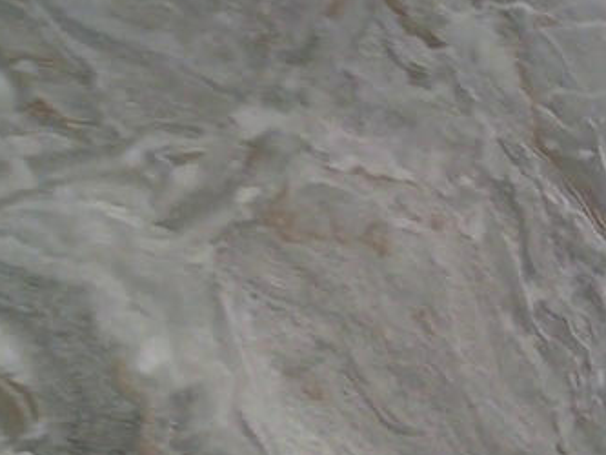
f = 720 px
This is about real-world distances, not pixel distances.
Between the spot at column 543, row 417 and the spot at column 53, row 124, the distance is 0.250 m.
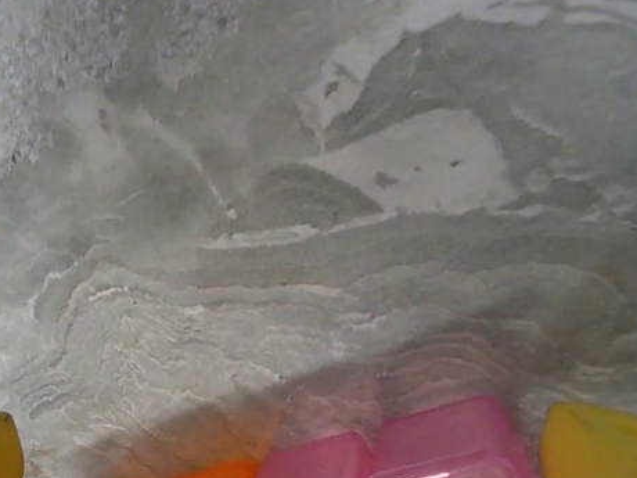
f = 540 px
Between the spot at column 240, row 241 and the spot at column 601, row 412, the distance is 0.072 m.
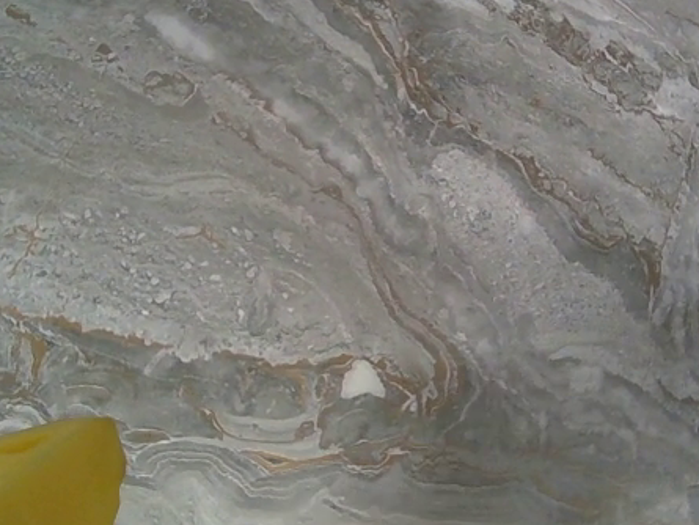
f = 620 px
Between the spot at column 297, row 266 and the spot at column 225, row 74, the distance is 0.096 m.
